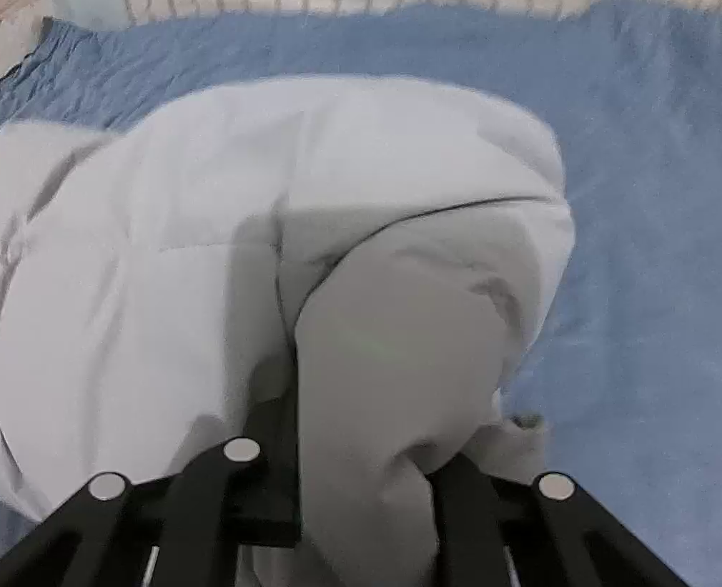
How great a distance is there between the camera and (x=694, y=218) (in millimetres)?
422

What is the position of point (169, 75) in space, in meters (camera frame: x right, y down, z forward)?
(-0.386, -0.440, 0.755)

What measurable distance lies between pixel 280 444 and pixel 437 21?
3.137 ft

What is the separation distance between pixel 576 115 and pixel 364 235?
0.603m

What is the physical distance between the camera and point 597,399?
0.312 metres

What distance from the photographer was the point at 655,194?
1.482ft

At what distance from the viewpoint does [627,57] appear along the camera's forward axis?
65.1cm

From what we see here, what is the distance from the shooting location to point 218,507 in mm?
71

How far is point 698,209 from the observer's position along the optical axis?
43.1cm

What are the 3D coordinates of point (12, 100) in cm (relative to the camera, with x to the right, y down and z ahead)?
(-87.7, -47.1, 77.2)

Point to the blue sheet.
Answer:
(720, 282)

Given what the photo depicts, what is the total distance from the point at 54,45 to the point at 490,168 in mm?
1334

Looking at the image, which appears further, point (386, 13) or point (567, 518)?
point (386, 13)

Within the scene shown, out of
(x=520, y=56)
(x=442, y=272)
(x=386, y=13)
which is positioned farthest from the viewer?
(x=386, y=13)

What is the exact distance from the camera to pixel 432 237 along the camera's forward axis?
0.111 metres

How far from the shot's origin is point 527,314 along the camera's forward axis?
112mm

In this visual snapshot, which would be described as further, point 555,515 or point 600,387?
point 600,387

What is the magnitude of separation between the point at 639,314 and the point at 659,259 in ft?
0.289
